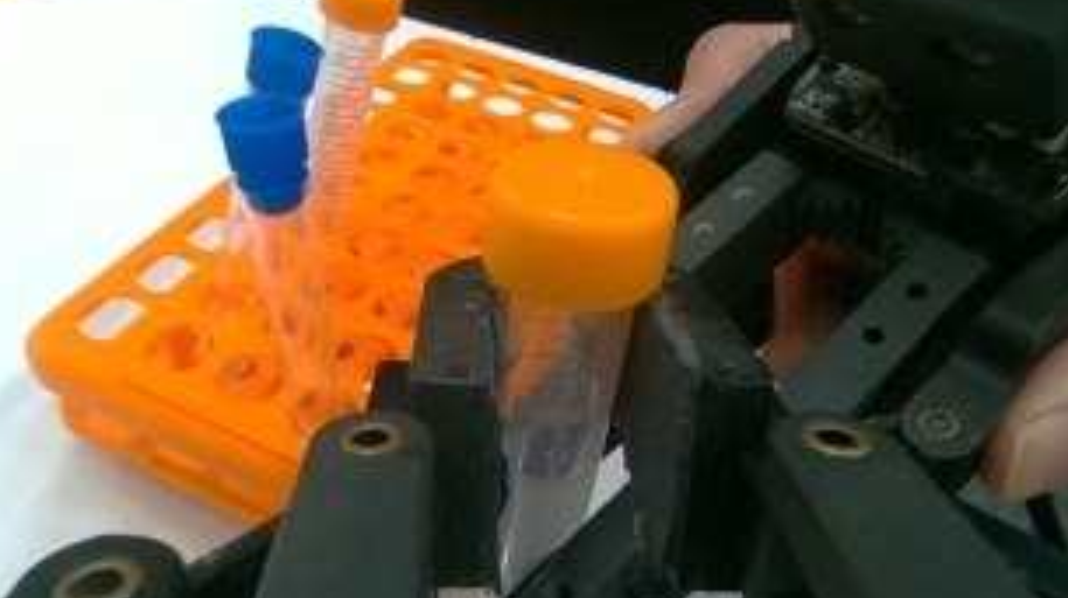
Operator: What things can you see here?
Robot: I can see capped clear tubes, a rack with holes, black gripper parts and part of a person's hand.
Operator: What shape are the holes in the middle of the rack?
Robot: They are round.
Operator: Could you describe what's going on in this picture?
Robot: A black gripper is holding a clear tube with a screw cap, next to a rack with other tubes standing in it on a white surface.
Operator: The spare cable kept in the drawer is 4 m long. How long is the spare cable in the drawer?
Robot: The spare cable is 4 m long.
